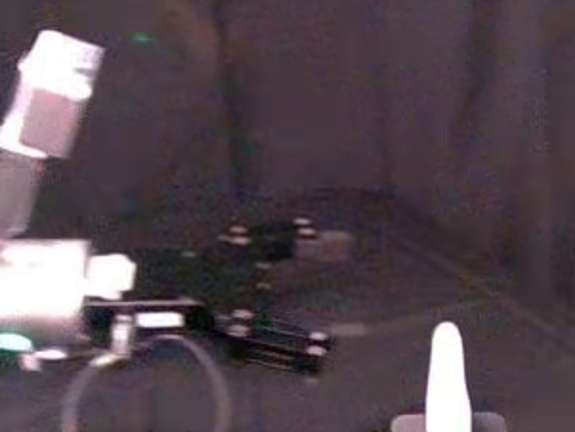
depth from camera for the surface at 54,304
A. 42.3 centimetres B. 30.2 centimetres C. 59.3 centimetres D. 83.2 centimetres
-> A. 42.3 centimetres
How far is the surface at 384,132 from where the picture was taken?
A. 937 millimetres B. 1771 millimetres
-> A. 937 millimetres
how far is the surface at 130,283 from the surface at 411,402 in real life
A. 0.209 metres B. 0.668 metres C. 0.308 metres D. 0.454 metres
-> A. 0.209 metres
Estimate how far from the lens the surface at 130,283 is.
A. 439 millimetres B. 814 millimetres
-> A. 439 millimetres
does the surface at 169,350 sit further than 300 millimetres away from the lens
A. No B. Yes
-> B. Yes
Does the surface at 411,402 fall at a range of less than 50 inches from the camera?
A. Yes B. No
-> A. Yes
